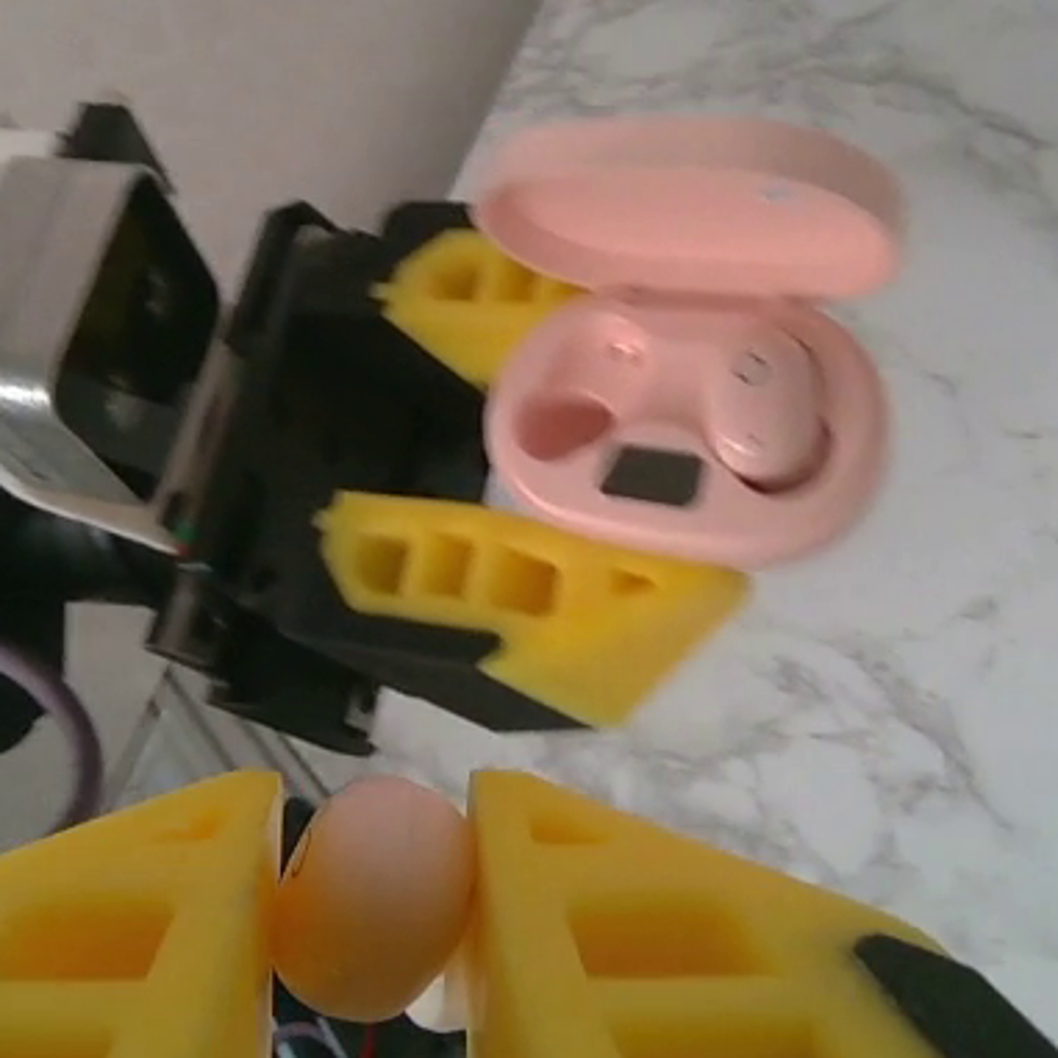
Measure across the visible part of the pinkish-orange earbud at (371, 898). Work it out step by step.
Physical size ~ 1.4 cm
Opposite edges: (295, 863), (459, 938)
Apparent size = sqrt((459 - 295)**2 + (938 - 863)**2) = 180 px
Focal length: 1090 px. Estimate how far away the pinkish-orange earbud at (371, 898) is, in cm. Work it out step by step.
Depth = focal length * physical size / apparent size = 1090 * 1.4 / 180 = 8.5 cm
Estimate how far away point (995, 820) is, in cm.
38.9
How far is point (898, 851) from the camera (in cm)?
41.1
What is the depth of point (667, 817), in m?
0.490
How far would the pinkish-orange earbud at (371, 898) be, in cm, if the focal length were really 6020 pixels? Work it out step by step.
Depth = focal length * physical size / apparent size = 6020 * 1.4 / 180 = 46.8 cm
